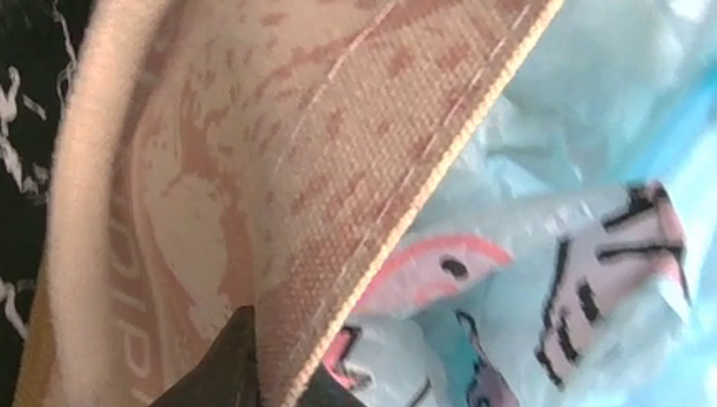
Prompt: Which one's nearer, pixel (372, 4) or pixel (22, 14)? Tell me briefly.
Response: The nearer one is pixel (372, 4).

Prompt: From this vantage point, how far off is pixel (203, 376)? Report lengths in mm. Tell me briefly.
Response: Its depth is about 101 mm.

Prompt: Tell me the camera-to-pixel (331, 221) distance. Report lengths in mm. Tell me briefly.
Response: About 106 mm from the camera.

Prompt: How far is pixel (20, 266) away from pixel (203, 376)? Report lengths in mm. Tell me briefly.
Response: ~235 mm

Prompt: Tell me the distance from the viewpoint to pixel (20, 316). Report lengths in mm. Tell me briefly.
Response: Roughly 304 mm from the viewpoint.

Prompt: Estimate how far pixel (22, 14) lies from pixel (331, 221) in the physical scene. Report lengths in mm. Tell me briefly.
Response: Around 230 mm, point to point.

